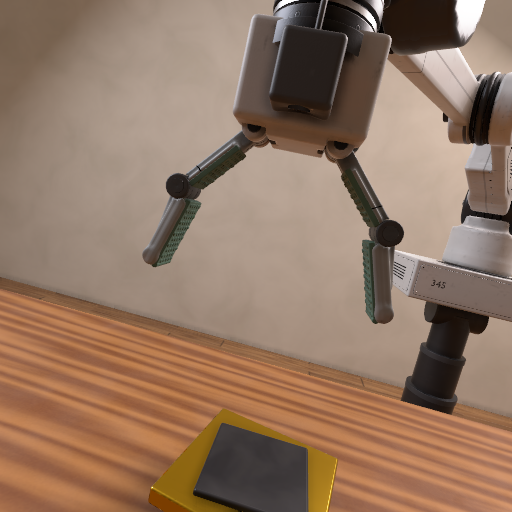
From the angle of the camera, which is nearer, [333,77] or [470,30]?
[333,77]

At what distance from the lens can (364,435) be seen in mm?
420

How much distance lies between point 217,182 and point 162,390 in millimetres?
2126

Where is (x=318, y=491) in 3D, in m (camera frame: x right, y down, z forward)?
(0.045, 0.170, 0.248)

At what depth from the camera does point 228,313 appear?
2517 mm

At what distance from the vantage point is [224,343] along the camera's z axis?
2462 mm

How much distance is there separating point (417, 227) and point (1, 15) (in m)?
3.335

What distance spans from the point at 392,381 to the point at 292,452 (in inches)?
95.43

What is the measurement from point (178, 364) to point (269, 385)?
133 mm

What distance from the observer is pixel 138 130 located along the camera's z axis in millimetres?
2466

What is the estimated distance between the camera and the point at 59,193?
2.605 meters

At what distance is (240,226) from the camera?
2436mm

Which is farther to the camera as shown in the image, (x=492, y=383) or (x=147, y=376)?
(x=492, y=383)

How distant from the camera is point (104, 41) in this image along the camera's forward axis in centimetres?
243.2

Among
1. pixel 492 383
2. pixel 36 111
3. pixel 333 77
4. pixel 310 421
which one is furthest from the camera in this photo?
pixel 36 111

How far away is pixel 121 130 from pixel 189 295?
1292mm

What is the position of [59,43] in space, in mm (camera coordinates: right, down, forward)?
(-1417, -1532, 2481)

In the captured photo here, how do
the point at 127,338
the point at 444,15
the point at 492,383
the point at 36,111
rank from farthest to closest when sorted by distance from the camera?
the point at 36,111, the point at 492,383, the point at 127,338, the point at 444,15

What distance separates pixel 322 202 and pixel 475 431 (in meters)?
1.951

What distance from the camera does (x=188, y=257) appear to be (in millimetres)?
2515

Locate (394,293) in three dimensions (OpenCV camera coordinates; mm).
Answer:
(940, 254, 2335)

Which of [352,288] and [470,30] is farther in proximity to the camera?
[352,288]

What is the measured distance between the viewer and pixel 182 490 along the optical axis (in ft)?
0.732
